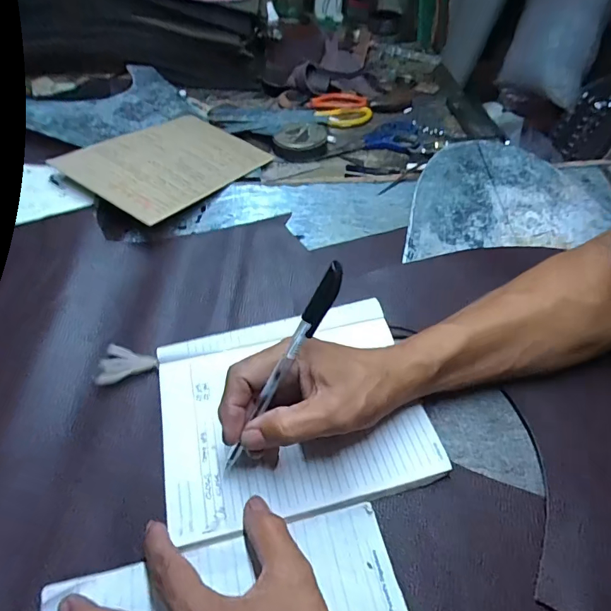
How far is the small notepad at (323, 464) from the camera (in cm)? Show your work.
Opposite edges: (165, 505), (438, 435)
Physical span across the view ≈ 22.1 cm
Span in pixels = √((438 - 165)² + (505 - 435)²) = 282 px
Focal length ≈ 420 px
Depth = focal length × physical span / span in pixels = 420 × 22.1 / 282 = 32.9 cm
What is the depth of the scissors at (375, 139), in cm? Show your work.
Opposite edges: (325, 155), (419, 151)
Physical span across the view ≈ 14.2 cm
Span in pixels = √((419 - 325)² + (155 - 151)²) = 94 px
Depth = focal length × physical span / span in pixels = 420 × 14.2 / 94 = 63.4 cm
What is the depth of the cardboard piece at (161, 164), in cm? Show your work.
Opposite edges: (47, 162), (272, 157)
Physical span across the view ≈ 27.9 cm
Span in pixels = √((272 - 47)² + (162 - 157)²) = 225 px
Depth = focal length × physical span / span in pixels = 420 × 27.9 / 225 = 52.1 cm
